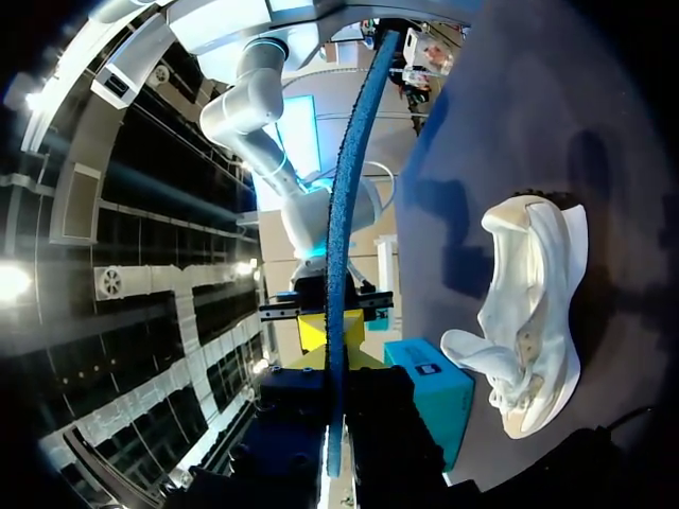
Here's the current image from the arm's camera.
Operator: What distance is the spot at pixel <405, 143> from the camera at? (Unit: mm) Number only.
Robot: 2175
Operator: What distance is the spot at pixel <526, 249> from the camera at? (Unit: mm) Number only.
Robot: 175
Operator: What distance is the spot at pixel <421, 304> from the camera at? (Unit: mm) Number only.
Robot: 712
